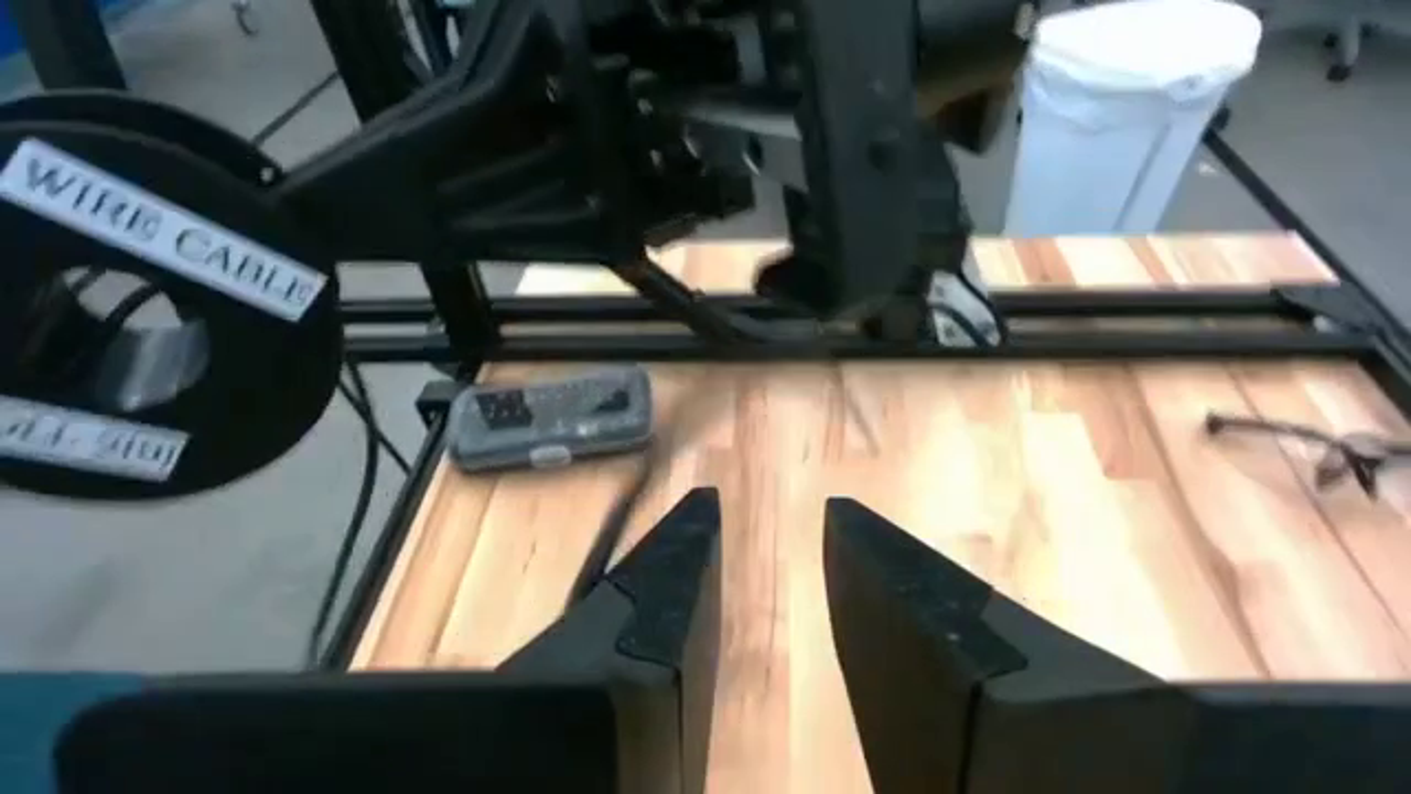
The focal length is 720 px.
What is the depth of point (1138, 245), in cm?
68.0
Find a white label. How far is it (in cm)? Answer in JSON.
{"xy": [56, 186], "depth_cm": 10.3}
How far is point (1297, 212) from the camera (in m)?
2.027
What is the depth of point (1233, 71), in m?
1.392
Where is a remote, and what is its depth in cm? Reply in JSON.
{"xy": [536, 426], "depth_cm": 53.1}
